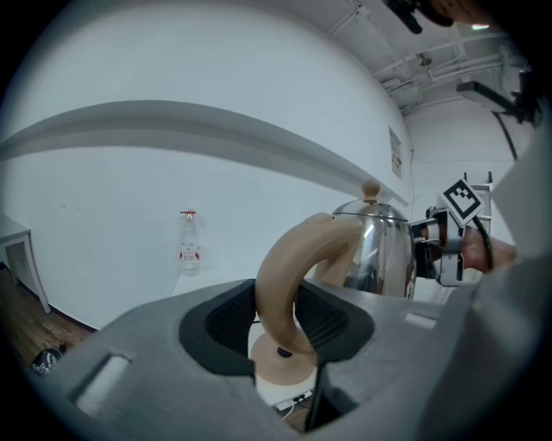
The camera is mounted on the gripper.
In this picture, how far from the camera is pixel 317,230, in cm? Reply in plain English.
Pixel 317,230 sits 10.0 cm from the camera.
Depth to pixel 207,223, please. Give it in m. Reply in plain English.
Relative to the camera, pixel 207,223 sits at a depth of 0.488 m.
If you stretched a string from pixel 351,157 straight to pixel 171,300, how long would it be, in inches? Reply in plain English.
The distance of pixel 351,157 from pixel 171,300 is about 30.8 in.
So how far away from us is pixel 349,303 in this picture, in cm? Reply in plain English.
The z-distance from the camera to pixel 349,303 is 6.3 cm.
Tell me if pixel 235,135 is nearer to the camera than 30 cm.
no
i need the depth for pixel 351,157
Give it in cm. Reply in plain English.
Pixel 351,157 appears at a camera distance of 57.9 cm.
